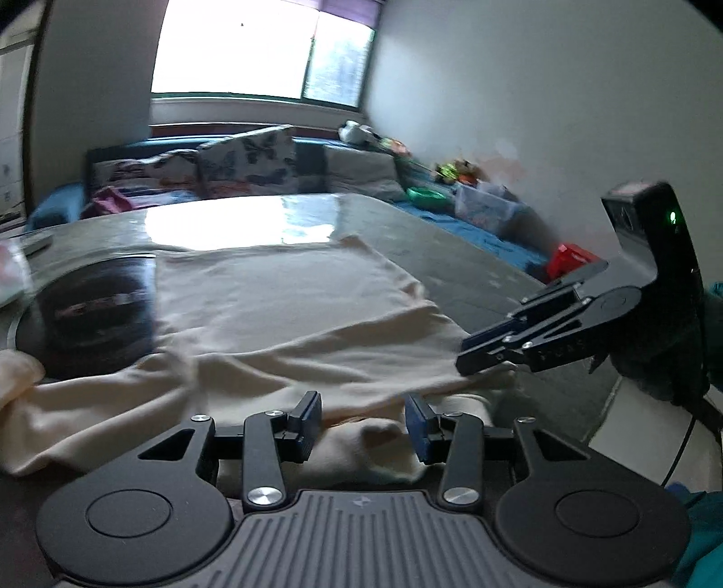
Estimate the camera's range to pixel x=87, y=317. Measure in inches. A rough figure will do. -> 10 inches
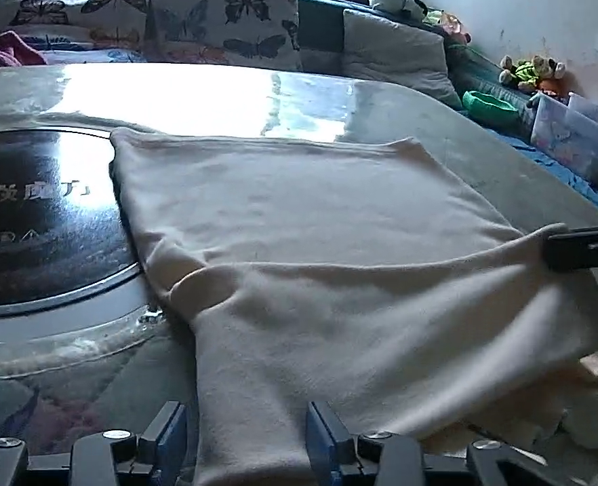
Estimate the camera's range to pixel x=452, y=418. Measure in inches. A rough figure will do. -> 7 inches
